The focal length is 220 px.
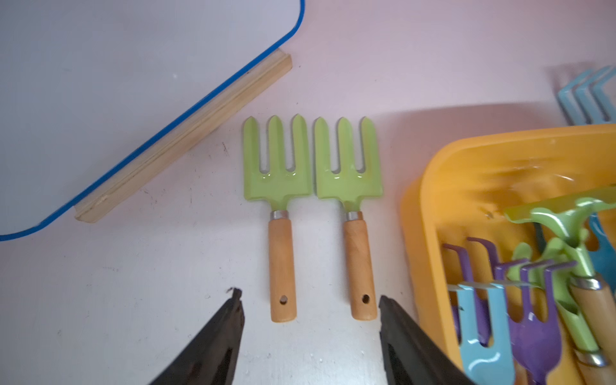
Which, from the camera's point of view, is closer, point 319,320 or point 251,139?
point 319,320

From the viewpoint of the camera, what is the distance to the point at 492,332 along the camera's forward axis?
178mm

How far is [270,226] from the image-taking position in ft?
0.65

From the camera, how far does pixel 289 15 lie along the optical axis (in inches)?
10.52

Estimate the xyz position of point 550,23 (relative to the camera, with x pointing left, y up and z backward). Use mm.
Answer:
(-335, 215, -297)

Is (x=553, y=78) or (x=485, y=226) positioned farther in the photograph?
(x=553, y=78)

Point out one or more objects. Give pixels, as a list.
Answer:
- storage box [430, 200]

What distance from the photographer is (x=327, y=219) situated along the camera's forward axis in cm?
21.9

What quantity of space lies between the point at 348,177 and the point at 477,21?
284 millimetres

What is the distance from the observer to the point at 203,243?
20.7 cm

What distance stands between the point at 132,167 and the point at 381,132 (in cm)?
24.2

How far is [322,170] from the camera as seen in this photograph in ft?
0.74

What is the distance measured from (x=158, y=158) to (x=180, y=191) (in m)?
0.04

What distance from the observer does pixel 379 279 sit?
0.21m

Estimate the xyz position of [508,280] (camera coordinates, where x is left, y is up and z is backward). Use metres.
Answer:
(-0.174, -0.075, -0.187)

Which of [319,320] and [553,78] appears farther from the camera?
[553,78]

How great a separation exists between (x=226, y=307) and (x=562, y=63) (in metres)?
0.46

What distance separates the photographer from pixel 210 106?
0.19 metres
